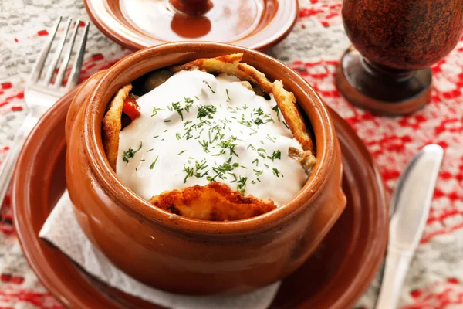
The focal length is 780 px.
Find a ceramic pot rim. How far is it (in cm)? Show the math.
Location: (201, 225)
Edge pixels: (83, 137), (333, 160)
Size in pixels = √((333 - 83)² + (160 - 137)²) = 251 px
Actual size ≈ 11.6 cm
Depth = focal length × actual size / size in pixels = 780 × 11.6 / 251 = 36.0 cm
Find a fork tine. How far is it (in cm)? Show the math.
Location: (78, 60)
Edge pixels: (69, 89), (88, 22)
Size in pixels = √((88 - 69)² + (89 - 22)²) = 70 px
Actual size ≈ 4.5 cm
Depth = focal length × actual size / size in pixels = 780 × 4.5 / 70 = 50.1 cm
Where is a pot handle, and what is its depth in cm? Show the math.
Location: (81, 100)
Edge pixels: (65, 140), (103, 69)
Size in pixels = √((103 - 65)² + (140 - 69)²) = 81 px
Actual size ≈ 4.1 cm
Depth = focal length × actual size / size in pixels = 780 × 4.1 / 81 = 39.5 cm
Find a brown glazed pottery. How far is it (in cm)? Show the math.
Location: (184, 236)
Edge pixels: (68, 160), (327, 229)
Size in pixels = √((327 - 68)² + (229 - 160)²) = 268 px
Actual size ≈ 12.6 cm
Depth = focal length × actual size / size in pixels = 780 × 12.6 / 268 = 36.7 cm
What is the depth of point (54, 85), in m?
0.495
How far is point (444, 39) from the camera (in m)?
0.499
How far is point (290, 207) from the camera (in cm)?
35.1
